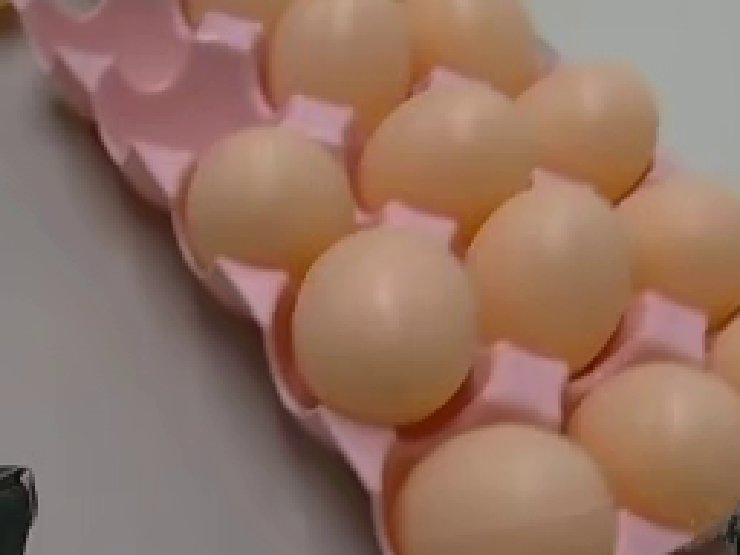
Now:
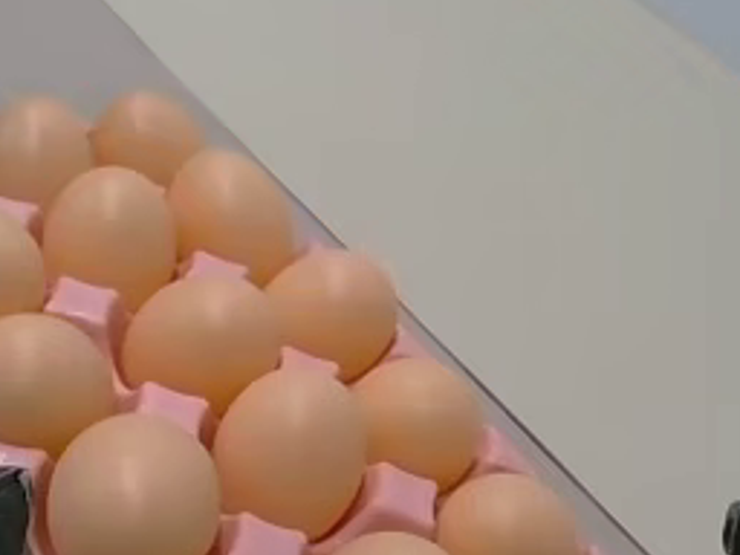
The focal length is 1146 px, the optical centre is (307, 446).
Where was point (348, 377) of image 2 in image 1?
[611, 196]
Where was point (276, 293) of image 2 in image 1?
[526, 108]
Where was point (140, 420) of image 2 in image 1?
[390, 235]
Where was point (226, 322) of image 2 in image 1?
[474, 137]
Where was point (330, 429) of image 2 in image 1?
[591, 253]
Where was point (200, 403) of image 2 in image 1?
[448, 224]
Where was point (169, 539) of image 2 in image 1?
[422, 365]
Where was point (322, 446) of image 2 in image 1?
[585, 269]
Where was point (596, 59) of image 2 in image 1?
out of view
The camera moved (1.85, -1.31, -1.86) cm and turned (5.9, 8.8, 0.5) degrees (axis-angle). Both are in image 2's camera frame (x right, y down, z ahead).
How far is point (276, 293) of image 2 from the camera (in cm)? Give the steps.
Same point in image 1: (526, 108)
Lens distortion: small
Without the rotation = (526, 108) rotated by (-5.9, -8.8, -0.5) degrees = (342, 237)
Shift in x = 342 - 276 = 66 px
Pixels from centre = 342 - 307 = 35 px
Depth = (focal length * move right - pixels from centre * move ahead) / shift = (1146 * 1.85 - 35 * (-1.86)) / 66 = (2120.1 - (-65.1)) / 66 = 2185.2 / 66 = 33.1 cm
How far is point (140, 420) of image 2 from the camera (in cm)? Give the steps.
Same point in image 1: (390, 235)
Lens distortion: small
Without the rotation = (390, 235) rotated by (-5.9, -8.8, -0.5) degrees = (212, 355)
Shift in x = 212 - 140 = 72 px
Pixels from centre = 212 - 307 = -95 px
Depth = (focal length * move right - pixels from centre * move ahead) / shift = (1146 * 1.85 - (-95) * (-1.86)) / 72 = (2120.1 - 176.7) / 72 = 1943.4 / 72 = 27.0 cm
